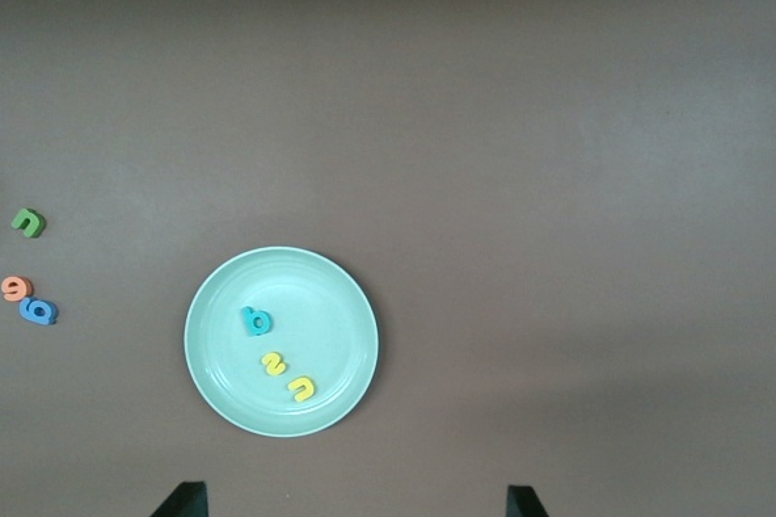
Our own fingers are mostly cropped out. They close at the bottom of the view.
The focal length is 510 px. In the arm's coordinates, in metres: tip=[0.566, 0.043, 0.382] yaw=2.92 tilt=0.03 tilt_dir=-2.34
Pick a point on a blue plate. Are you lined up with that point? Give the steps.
Blue plate: pixel (323, 326)
Spot straight below the gripper: (376, 338)
Error right in the image ≈ -0.056 m
Error up in the image ≈ 0.010 m
Image right, in the arm's axes = (cos(yaw), sin(yaw)) = (cos(2.92), sin(2.92)) = (-0.976, 0.220)
Image up, in the arm's axes = (-sin(yaw), cos(yaw)) = (-0.220, -0.976)
Move = error right * image right + error up * image up = -0.056 * (-0.976, 0.220) + 0.010 * (-0.220, -0.976) = (0.052, -0.022) m
Target = tip + move = (0.566, 0.043) + (0.052, -0.022) = (0.618, 0.021) m
Length of the move = sqrt(0.052^2 + (-0.022)^2) = 0.056 m
Lined up (within 0.02 m)? 0.056 >= 0.02, so no
